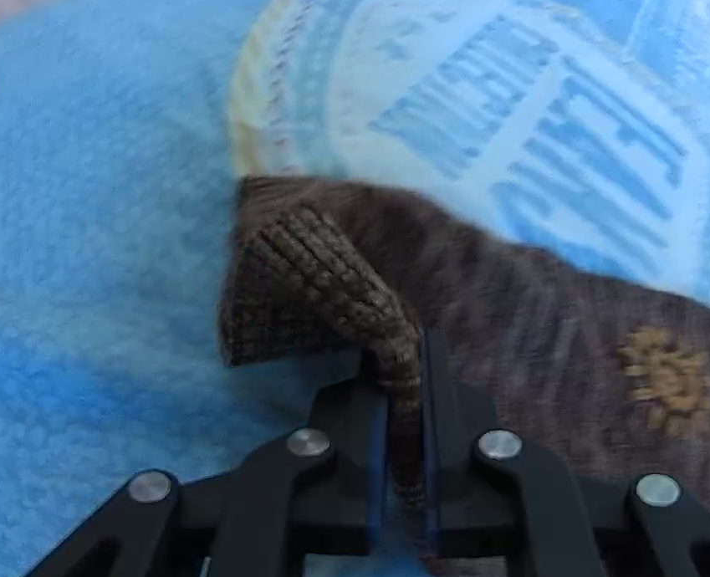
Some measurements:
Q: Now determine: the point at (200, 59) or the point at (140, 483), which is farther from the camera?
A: The point at (200, 59).
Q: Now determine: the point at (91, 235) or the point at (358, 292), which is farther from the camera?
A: The point at (91, 235).
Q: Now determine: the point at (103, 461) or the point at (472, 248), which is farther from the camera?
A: The point at (472, 248).
